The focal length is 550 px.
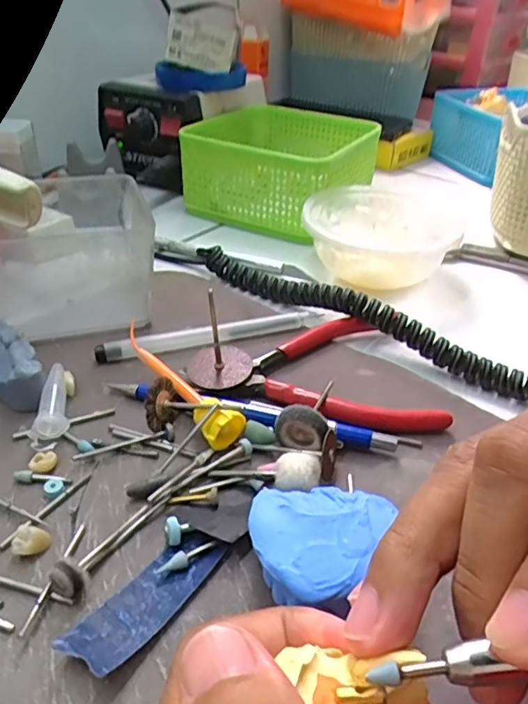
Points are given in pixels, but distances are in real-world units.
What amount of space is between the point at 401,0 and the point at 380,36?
44 millimetres

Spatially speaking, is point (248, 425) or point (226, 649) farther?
point (248, 425)

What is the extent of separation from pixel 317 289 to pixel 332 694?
24.2 centimetres

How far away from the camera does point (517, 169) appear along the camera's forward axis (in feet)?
1.20

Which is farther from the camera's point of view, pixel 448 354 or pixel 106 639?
pixel 448 354

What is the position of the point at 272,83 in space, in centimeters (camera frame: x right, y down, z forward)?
(1.1, -34.1, 70.1)

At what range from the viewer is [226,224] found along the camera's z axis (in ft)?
1.44

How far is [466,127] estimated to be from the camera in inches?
21.03

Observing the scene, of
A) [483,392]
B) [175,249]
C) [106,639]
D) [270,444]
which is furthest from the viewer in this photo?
[175,249]

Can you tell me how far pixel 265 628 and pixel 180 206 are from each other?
1.252 feet

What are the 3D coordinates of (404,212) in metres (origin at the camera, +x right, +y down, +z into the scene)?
(0.099, -0.098, 0.389)

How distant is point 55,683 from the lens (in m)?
0.16

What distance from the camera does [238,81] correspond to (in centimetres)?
47.3

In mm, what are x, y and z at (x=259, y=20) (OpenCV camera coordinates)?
(-5, -375, 622)

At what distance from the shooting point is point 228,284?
1.177ft

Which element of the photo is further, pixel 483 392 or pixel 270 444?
pixel 483 392

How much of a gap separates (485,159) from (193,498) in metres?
0.46

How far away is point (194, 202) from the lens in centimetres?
44.1

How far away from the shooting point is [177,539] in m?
0.20

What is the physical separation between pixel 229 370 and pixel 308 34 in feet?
1.75

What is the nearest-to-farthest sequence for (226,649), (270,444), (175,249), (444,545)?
(226,649), (444,545), (270,444), (175,249)

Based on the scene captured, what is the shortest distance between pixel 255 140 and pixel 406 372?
0.32 metres

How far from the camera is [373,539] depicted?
7.21 inches
